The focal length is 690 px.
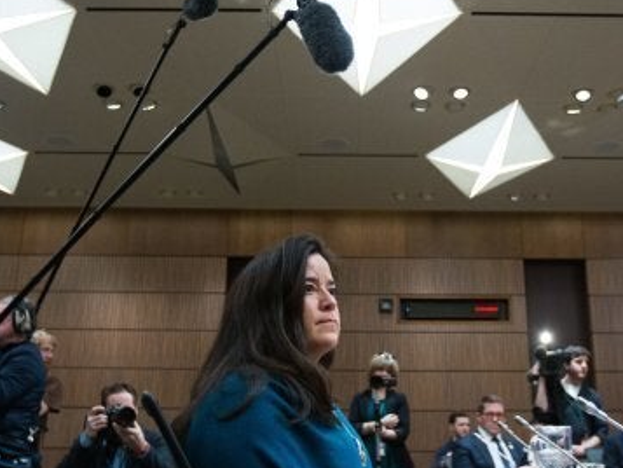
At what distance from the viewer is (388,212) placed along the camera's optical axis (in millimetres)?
8608

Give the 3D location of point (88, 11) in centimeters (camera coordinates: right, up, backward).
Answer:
(-152, 153, -489)

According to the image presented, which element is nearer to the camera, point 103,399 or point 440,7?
point 103,399

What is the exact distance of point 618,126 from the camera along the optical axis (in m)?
6.15

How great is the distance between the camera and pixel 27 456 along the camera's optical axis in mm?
2811

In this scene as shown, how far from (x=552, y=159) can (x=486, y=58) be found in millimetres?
2086

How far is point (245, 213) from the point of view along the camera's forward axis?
868 cm

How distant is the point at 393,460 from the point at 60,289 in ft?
16.2

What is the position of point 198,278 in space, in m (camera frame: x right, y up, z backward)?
(-1.35, -0.53, -8.47)

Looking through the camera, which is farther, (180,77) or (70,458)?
(180,77)

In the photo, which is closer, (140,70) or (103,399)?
(103,399)

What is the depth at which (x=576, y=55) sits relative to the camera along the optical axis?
5115mm

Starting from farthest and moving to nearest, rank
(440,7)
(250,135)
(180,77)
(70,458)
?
(250,135) > (180,77) > (440,7) > (70,458)

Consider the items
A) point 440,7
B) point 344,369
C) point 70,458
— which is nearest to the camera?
point 70,458

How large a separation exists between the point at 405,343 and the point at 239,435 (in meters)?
7.29

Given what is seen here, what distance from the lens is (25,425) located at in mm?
2839

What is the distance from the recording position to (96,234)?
8623mm

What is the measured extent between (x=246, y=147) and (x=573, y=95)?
10.1 ft

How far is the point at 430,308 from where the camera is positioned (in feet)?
27.0

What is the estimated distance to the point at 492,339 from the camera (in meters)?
8.02

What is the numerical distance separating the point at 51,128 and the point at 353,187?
3111 millimetres

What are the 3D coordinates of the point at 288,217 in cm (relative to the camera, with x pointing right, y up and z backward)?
(-27, 21, -865)

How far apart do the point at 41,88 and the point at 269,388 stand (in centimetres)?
537
